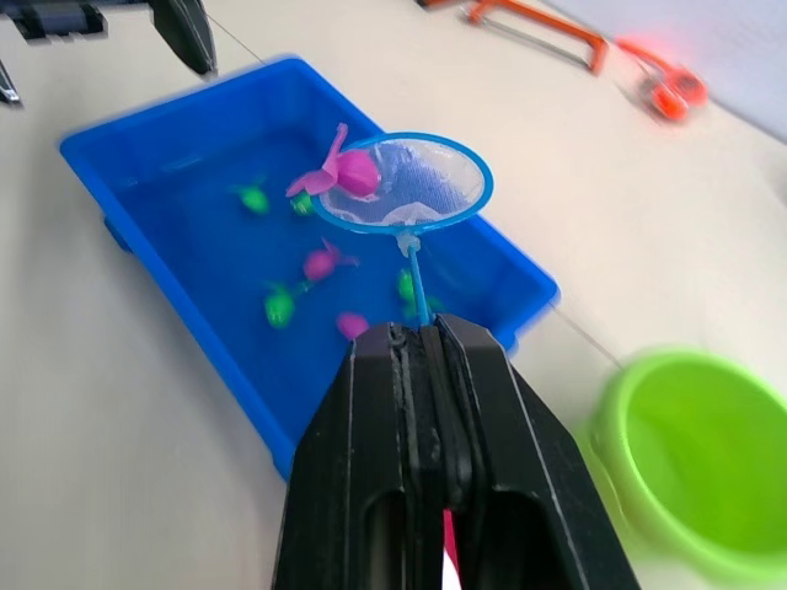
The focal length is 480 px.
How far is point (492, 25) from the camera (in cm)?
59.7
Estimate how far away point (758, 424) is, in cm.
25.8
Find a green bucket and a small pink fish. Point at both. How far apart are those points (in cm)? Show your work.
Green bucket: at (684, 441), depth ≈ 29.0 cm
Small pink fish: at (321, 263), depth ≈ 33.3 cm
Offset in the image plane ≈ 25.3 cm
Depth offset = 33.3 - 29.0 = 4.3 cm
Straight-line distance = √(offset in the image plane² + depth offset²) = √(25.3² + 4.3²) = 25.7 cm
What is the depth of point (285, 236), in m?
0.354
